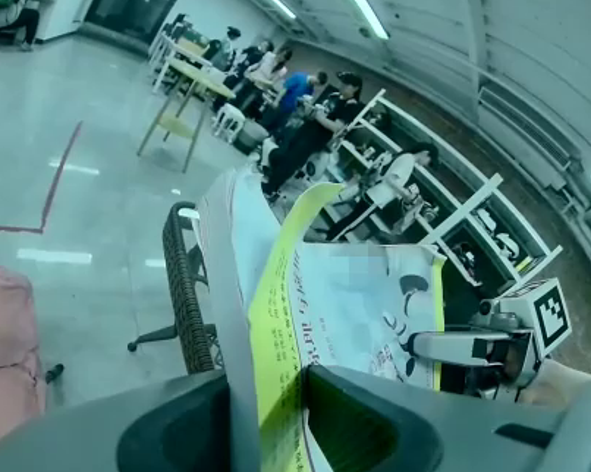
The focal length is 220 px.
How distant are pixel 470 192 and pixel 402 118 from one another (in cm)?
137.6

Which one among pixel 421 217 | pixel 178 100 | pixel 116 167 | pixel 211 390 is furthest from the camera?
pixel 178 100

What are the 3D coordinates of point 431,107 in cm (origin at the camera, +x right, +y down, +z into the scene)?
(220.0, -208.6, 306.4)

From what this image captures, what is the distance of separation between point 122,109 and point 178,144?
74.5cm

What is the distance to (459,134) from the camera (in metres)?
2.791

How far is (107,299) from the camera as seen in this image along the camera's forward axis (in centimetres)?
69.0

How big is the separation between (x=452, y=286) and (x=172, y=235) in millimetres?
3015

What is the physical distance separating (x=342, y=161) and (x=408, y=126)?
112.5 cm

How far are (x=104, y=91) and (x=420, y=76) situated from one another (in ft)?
15.028

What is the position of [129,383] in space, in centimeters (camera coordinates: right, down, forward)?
(-57.5, 50.9, 55.0)

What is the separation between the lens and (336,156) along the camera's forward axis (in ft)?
11.436

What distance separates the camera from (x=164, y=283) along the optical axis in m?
0.933

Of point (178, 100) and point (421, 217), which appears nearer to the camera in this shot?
point (421, 217)

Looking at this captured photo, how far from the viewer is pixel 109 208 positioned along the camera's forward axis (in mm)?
971

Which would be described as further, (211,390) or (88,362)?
(88,362)

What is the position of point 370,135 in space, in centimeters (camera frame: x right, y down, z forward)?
(118.8, -159.7, 331.8)

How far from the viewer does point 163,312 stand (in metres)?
0.833

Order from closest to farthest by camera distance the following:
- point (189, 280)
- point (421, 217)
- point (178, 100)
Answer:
1. point (189, 280)
2. point (421, 217)
3. point (178, 100)

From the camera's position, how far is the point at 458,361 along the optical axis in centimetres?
17.2

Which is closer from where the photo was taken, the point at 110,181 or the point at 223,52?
the point at 110,181

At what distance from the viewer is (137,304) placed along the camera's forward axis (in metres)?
0.771

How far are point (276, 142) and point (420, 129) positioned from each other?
1.947 meters

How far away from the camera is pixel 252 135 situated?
299.9 cm
